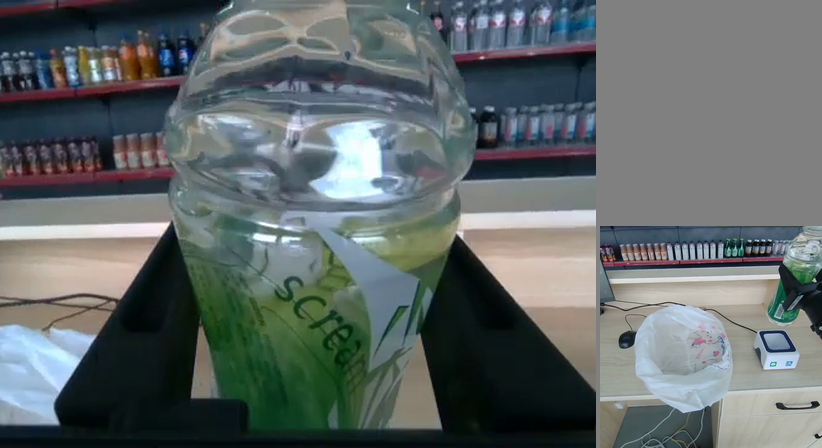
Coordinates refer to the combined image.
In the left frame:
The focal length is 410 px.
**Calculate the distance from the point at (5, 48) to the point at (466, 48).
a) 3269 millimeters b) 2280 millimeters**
b

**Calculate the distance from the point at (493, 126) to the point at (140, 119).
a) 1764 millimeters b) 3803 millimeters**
a

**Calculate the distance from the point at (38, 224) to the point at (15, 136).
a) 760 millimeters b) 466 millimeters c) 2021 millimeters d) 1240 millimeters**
c

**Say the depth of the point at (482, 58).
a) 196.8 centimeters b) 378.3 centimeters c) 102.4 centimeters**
a

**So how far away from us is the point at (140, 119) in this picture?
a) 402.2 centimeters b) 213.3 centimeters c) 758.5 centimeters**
b

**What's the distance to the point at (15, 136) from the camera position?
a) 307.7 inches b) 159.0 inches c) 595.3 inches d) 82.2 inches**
d

